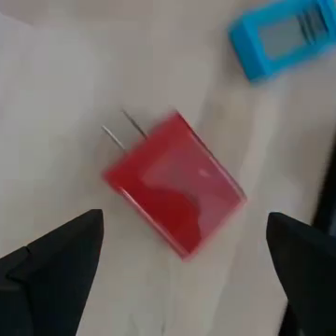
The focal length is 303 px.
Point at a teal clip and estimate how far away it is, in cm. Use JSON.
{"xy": [287, 35], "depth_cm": 17.1}
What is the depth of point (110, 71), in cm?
15.7
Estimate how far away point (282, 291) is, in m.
0.184
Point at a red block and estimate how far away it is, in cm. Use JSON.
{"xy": [174, 183], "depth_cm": 13.8}
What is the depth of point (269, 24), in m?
0.169
